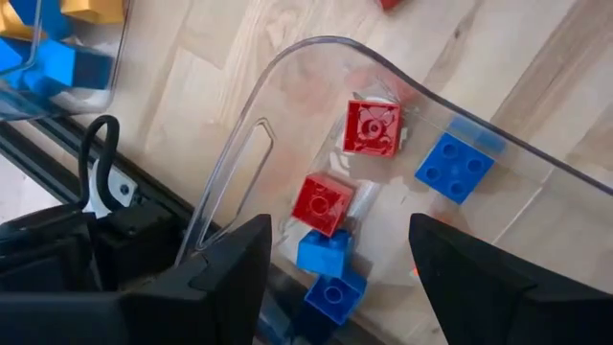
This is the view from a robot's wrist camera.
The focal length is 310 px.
To get closer to the cube at (454, 168), which way should the gripper slide sideways in the camera's view, right or left?
a. left
b. right
b
If this photo were turned upside down, would the small red block at (324, 196) show up to the right or left of the cube at (454, 168)?
a. left
b. right
b
